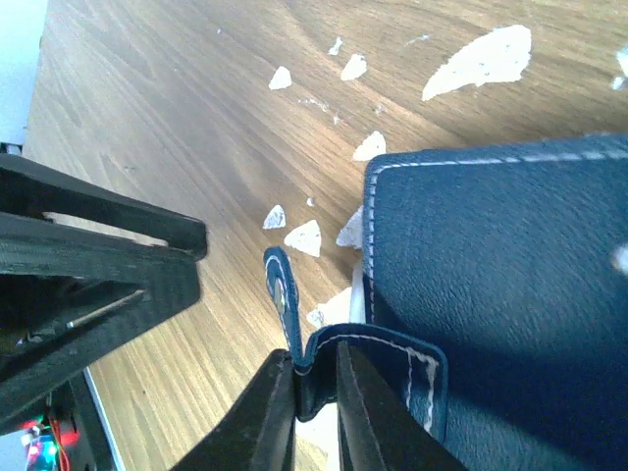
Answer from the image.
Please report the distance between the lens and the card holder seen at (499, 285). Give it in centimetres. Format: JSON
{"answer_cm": 8.3}
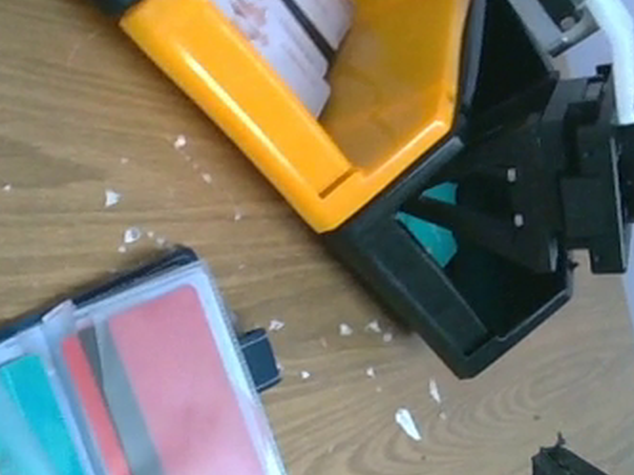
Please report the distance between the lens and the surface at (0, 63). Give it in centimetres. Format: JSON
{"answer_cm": 23.6}
